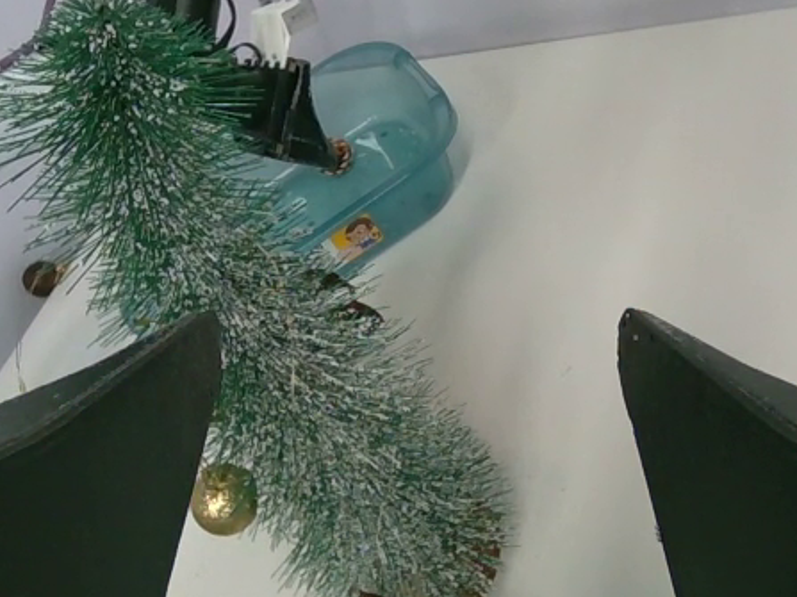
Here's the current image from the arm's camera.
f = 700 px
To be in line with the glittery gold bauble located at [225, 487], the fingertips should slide 103 millimeters to the left.
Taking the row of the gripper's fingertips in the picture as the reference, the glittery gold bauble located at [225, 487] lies below it.
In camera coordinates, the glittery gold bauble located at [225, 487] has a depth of 369 millimeters.
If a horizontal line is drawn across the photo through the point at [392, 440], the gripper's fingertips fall above it.
